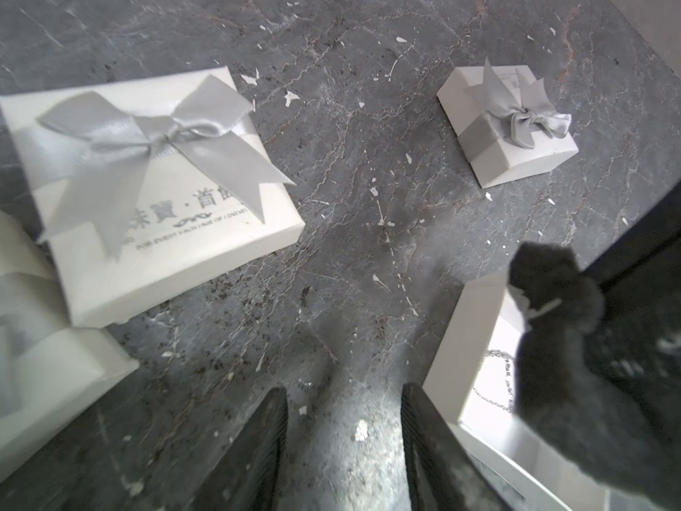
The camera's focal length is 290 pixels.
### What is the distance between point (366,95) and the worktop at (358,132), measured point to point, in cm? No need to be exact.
approx 3 cm

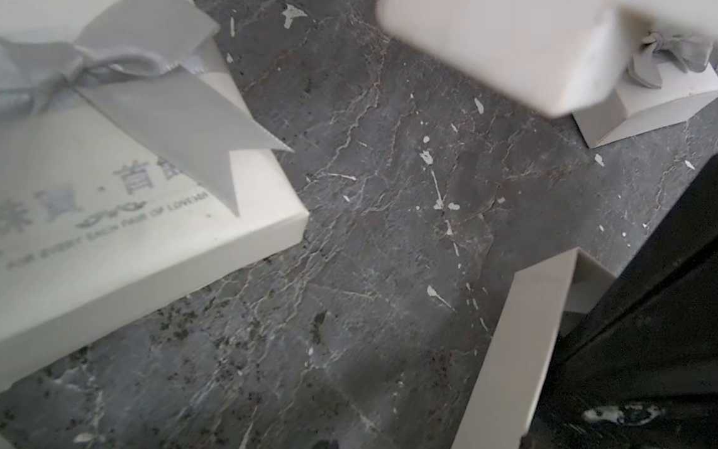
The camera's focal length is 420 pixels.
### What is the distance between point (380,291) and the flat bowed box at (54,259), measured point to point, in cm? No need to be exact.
approx 8 cm

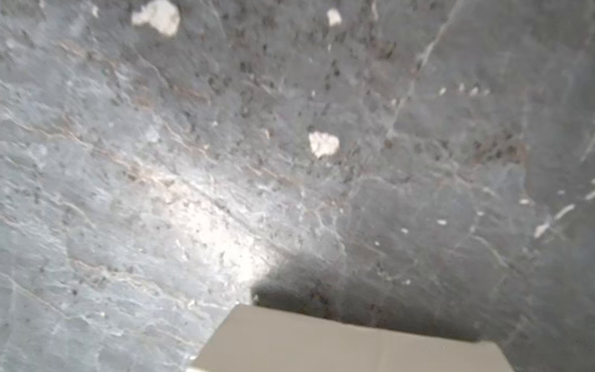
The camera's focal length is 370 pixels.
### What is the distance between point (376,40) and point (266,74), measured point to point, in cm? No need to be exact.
approx 3 cm

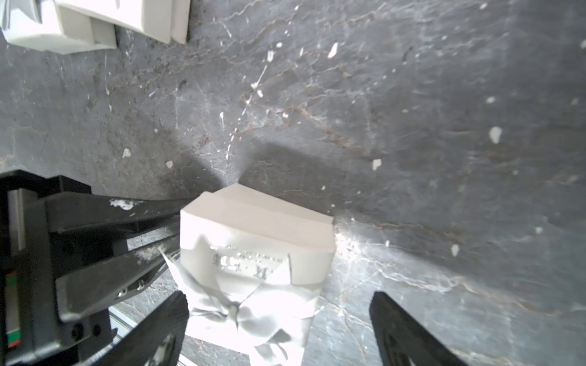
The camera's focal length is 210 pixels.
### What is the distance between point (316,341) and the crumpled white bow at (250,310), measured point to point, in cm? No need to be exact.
approx 9 cm

